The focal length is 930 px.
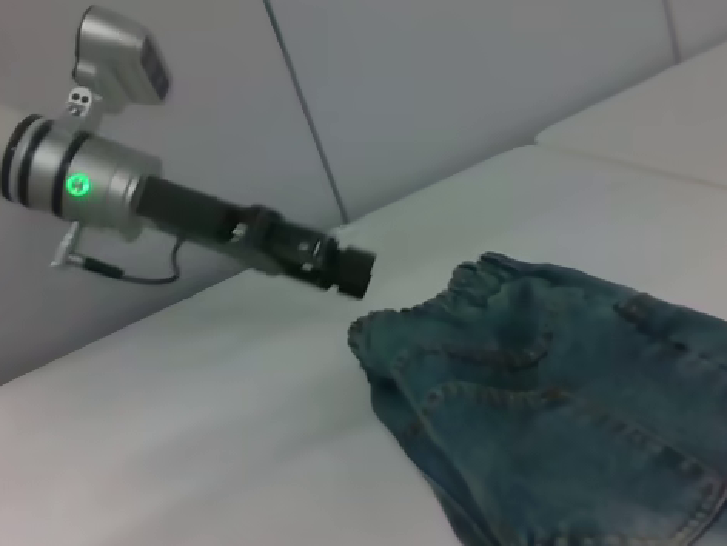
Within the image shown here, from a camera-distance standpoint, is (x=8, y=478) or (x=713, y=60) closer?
(x=8, y=478)

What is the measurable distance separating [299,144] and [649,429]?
1.652 feet

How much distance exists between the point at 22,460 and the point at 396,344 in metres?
0.303

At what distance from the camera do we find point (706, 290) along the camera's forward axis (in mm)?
572

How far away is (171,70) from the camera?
0.814 metres

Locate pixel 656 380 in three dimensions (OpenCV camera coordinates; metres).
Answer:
(0.152, 0.055, 0.495)

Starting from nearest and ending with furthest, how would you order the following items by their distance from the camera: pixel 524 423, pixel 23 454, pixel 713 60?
pixel 524 423 → pixel 23 454 → pixel 713 60

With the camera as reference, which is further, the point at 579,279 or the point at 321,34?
the point at 321,34

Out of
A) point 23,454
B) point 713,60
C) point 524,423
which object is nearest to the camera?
point 524,423

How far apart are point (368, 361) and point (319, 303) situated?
17.9 centimetres

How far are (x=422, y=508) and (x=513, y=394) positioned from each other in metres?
0.087

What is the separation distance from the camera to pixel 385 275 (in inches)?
29.97

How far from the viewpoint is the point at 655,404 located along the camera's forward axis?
1.569 feet

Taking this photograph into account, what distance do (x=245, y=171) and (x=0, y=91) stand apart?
22.4 cm

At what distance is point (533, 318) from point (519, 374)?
54 mm

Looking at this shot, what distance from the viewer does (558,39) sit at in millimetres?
936

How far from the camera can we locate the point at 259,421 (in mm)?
613

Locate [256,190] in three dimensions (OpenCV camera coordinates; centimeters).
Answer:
(-10.2, -7.9, 88.2)

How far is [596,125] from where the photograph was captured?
91.6 cm

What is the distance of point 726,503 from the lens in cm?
40.4

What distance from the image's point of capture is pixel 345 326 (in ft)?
2.299

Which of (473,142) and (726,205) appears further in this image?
(473,142)

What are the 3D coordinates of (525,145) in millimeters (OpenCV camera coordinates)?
(162, -127, 938)
